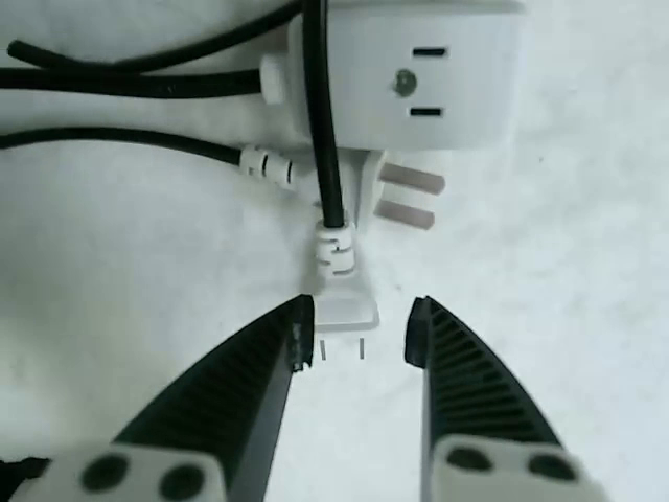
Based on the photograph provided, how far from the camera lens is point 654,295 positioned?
5.77 inches

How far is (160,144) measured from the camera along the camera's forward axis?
0.123 m

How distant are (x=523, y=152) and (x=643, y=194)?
0.037 metres

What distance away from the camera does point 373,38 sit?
0.096 meters

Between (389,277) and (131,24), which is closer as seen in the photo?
(131,24)

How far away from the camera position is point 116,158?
0.130m

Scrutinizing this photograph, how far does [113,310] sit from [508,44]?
0.137 meters

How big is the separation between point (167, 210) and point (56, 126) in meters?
0.035

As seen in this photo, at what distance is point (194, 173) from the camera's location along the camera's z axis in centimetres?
13.1

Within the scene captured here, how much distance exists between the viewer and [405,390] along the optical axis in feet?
0.550

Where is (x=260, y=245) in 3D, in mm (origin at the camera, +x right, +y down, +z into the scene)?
(-25, -2, 141)

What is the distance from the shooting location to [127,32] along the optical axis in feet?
0.375

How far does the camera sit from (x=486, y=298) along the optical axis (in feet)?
0.488

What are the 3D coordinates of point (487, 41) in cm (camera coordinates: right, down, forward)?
(2.9, -4.2, 9.4)

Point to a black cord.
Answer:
(344, 298)

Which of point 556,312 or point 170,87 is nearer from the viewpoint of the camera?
point 170,87

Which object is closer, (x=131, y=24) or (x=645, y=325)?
(x=131, y=24)

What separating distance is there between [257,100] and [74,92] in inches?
1.66

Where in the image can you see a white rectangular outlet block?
(418, 73)
